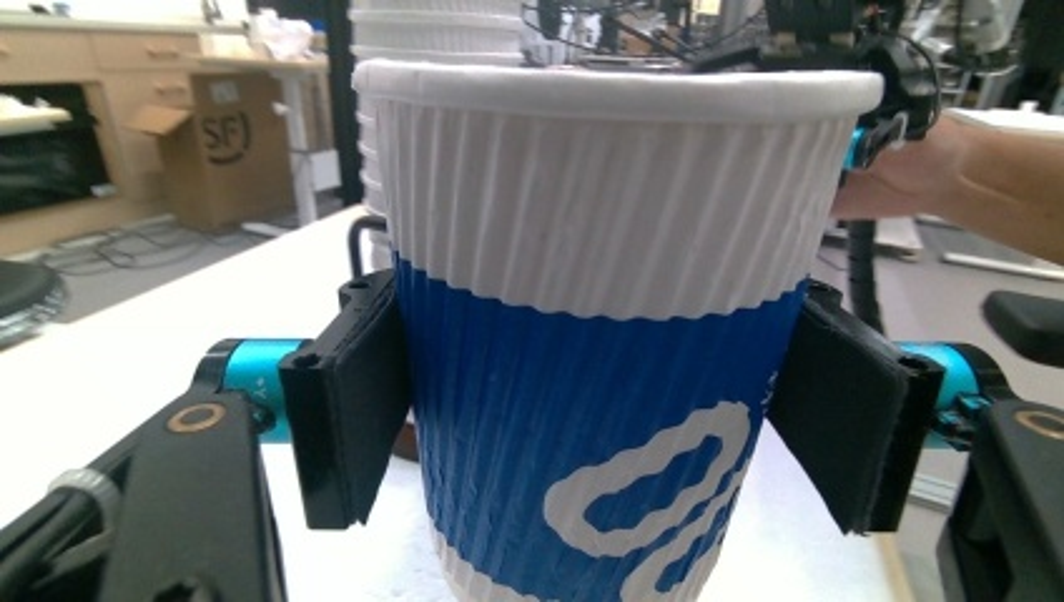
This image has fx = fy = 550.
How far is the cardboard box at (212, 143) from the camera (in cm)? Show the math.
Real size ≈ 61.6 cm
Endpoints: (195, 75), (232, 224)
Apparent size = √((232 - 195)² + (224 - 75)²) = 154 px
Depth = focal length · real size / apparent size = 550 · 61.6 / 154 = 220.0 cm
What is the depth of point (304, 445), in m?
0.070
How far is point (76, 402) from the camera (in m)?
0.322
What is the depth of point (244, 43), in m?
2.072
